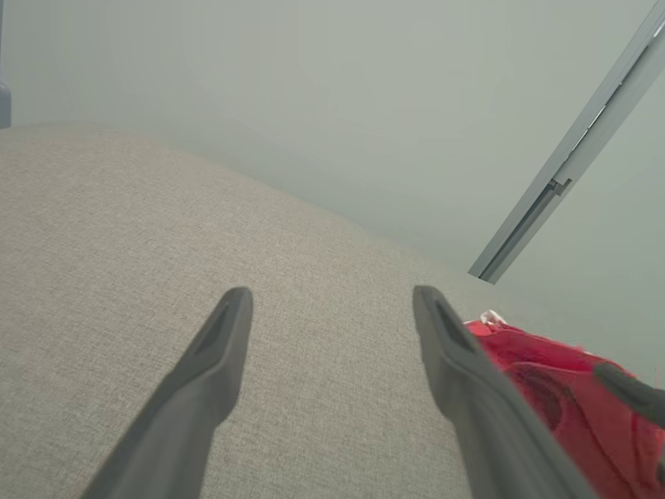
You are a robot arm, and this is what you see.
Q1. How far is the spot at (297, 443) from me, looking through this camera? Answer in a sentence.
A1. Relative to the camera, the spot at (297, 443) sits at a depth of 20.5 cm.

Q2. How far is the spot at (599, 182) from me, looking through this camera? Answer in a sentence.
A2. Relative to the camera, the spot at (599, 182) sits at a depth of 73.3 cm.

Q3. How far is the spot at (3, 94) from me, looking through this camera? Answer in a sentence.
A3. Relative to the camera, the spot at (3, 94) sits at a depth of 72.6 cm.

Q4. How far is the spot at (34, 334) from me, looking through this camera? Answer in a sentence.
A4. Relative to the camera, the spot at (34, 334) sits at a depth of 20.1 cm.

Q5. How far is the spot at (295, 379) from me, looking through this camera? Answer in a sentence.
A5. Relative to the camera, the spot at (295, 379) sits at a depth of 23.7 cm.

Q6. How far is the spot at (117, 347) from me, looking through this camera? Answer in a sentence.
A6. Relative to the camera, the spot at (117, 347) sits at a depth of 21.3 cm.

